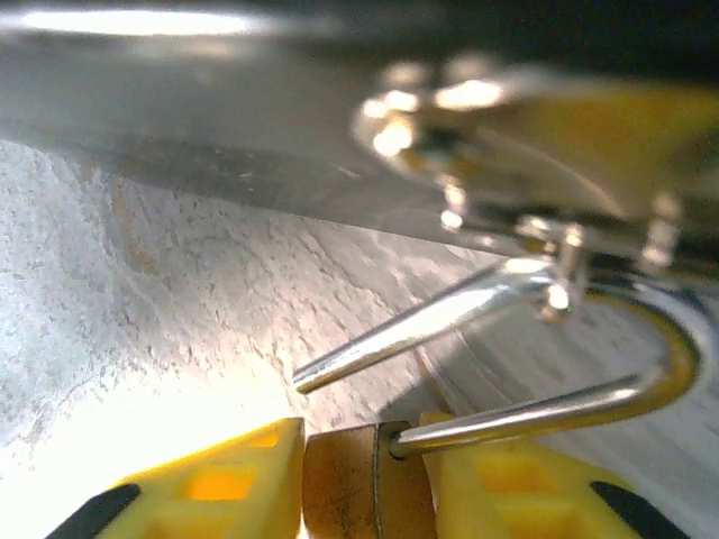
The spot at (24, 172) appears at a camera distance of 0.143 metres.
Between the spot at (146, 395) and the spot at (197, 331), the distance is 0.024 metres.
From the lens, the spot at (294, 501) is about 0.074 metres away.
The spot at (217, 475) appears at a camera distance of 0.071 metres.
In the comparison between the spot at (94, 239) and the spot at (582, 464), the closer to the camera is the spot at (582, 464).
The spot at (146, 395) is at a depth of 0.121 metres.
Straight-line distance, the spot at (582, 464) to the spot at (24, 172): 0.176 metres.
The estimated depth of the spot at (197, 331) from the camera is 0.117 metres.
